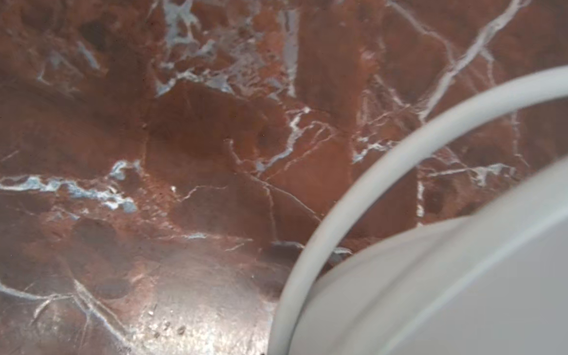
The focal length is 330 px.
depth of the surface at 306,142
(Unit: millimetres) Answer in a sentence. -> The camera is 148 mm from the surface at 306,142.
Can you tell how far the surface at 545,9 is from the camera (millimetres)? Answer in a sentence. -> The depth is 171 mm.
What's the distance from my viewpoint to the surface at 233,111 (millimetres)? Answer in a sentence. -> That's 136 mm.
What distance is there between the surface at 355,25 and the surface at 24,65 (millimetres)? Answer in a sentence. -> It comes to 126 mm.
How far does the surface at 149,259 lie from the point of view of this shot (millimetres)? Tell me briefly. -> About 138 mm.
